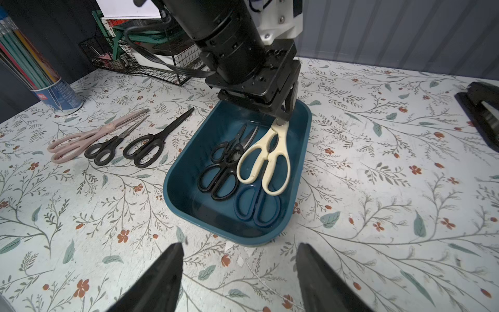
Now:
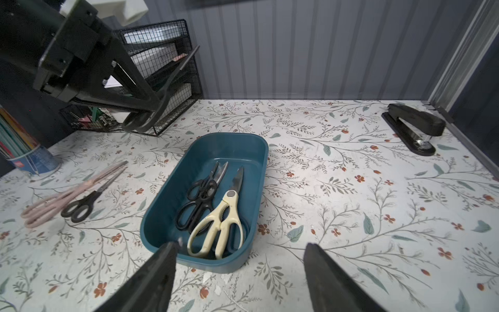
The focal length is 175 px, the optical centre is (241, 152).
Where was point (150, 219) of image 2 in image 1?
[173, 177]
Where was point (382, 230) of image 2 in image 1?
[437, 235]
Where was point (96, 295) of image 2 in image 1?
[119, 240]
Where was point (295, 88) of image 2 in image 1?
[346, 48]
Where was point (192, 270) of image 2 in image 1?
[214, 235]
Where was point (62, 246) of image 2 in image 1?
[87, 187]
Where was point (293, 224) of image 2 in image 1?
[328, 208]
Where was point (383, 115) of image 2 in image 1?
[457, 95]
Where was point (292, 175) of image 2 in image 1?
[332, 152]
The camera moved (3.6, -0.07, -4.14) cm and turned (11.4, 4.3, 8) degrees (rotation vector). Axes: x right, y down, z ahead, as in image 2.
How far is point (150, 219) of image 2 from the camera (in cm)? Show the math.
Same point in image 1: (173, 177)
Lens distortion: small, but non-square pixels can throw off triangulation
Depth ≈ 26.5 cm
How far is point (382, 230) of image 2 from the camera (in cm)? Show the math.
Same point in image 1: (437, 235)
Lens distortion: small, but non-square pixels can throw off triangulation
Depth ≈ 26.4 cm
